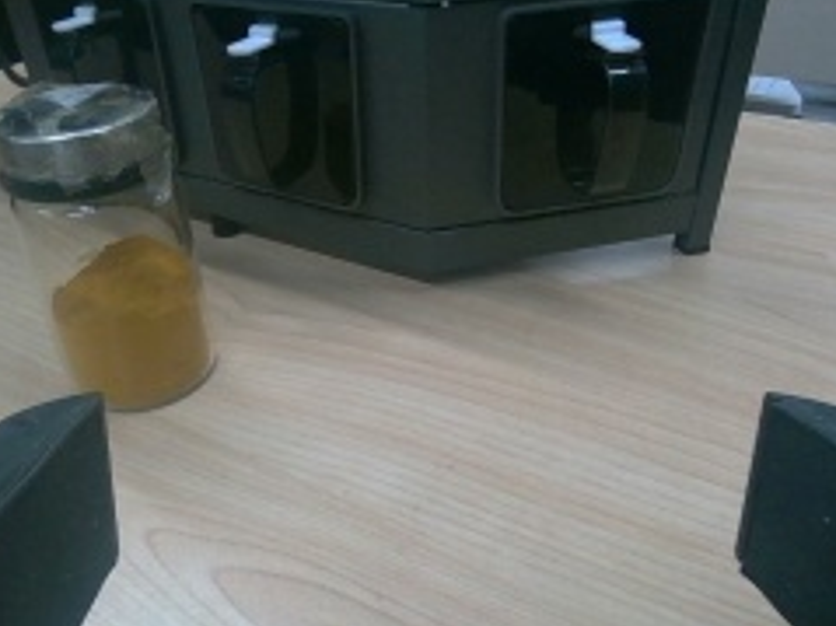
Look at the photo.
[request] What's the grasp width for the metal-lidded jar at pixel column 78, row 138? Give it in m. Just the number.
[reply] 0.052
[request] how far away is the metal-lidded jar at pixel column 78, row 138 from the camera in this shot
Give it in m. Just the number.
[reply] 0.229
